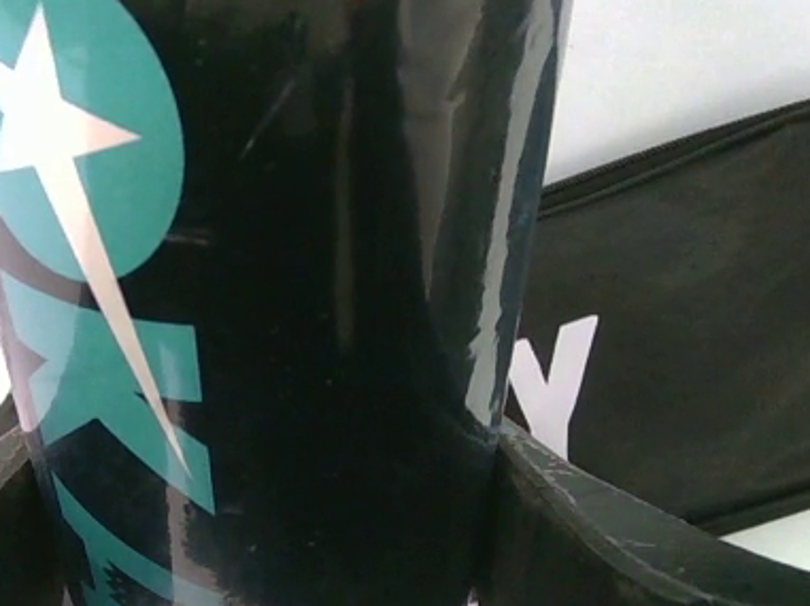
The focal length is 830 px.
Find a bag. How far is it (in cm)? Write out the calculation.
Pixel: (738, 343)
Edges: (703, 132), (809, 504)
Size in the image = √((809 - 703)² + (504 - 132)²) = 387 px
Physical size ≈ 11.1 cm
Distance = focal length × physical size / size in the image = 830 × 11.1 / 387 = 23.8 cm
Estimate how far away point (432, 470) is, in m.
0.096
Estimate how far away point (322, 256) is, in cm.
7.4
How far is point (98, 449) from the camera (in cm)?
9.1
